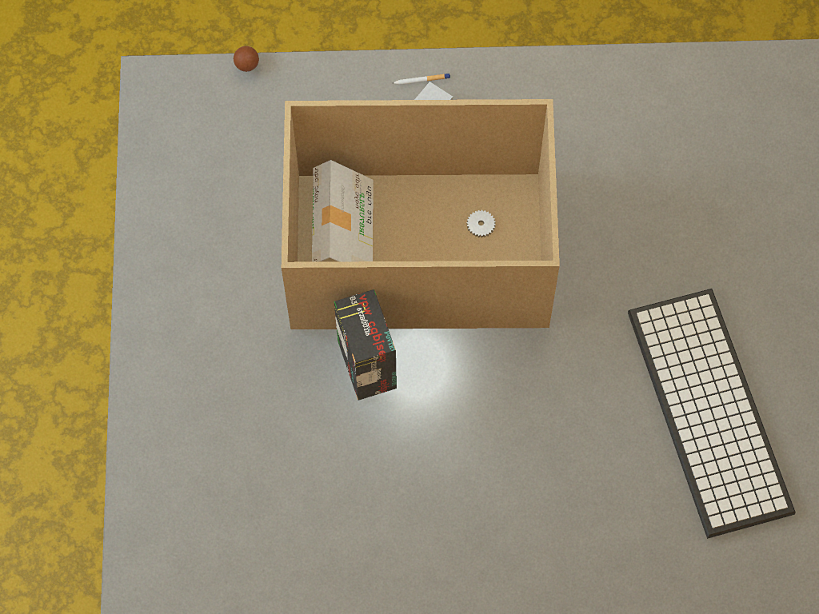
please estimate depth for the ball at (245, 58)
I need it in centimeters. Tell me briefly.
The ball at (245, 58) sits about 299 cm away.
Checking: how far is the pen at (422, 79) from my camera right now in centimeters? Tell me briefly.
The camera is 301 cm from the pen at (422, 79).
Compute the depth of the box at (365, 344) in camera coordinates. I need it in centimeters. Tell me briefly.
The camera is 268 cm from the box at (365, 344).
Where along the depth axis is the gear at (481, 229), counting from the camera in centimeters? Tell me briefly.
291 cm, roughly.
